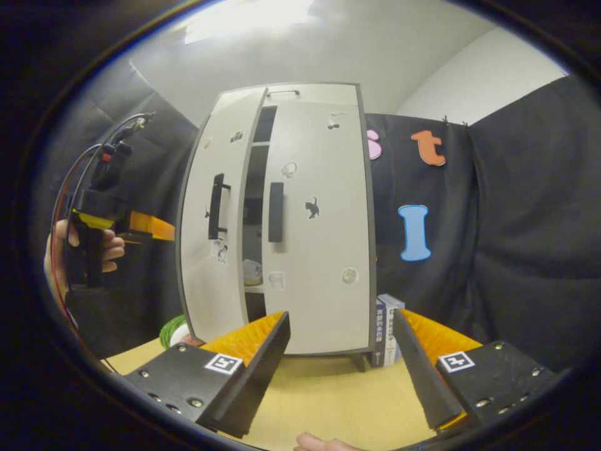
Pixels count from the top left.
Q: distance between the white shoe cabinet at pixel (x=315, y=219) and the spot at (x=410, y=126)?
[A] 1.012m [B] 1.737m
[A]
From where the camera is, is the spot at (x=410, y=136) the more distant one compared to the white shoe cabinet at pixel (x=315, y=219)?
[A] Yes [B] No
[A]
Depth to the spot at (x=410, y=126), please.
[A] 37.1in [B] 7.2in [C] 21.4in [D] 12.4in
[A]
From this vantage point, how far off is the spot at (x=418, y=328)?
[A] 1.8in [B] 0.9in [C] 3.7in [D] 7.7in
[C]
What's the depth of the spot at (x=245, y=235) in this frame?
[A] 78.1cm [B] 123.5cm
[A]
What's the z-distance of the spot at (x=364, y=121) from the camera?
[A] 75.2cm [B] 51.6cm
[B]
